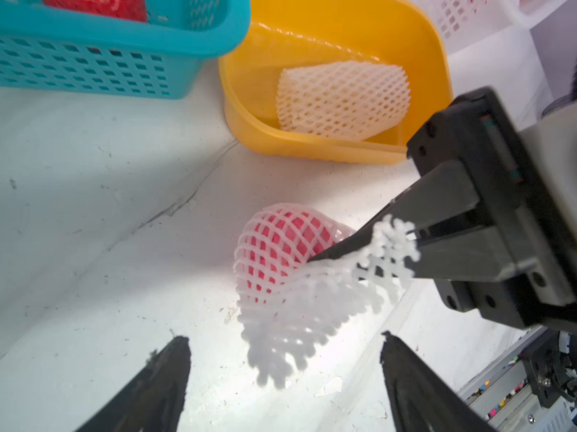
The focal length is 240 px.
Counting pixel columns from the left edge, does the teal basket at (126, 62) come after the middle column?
no

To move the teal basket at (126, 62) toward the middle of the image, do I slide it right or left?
right

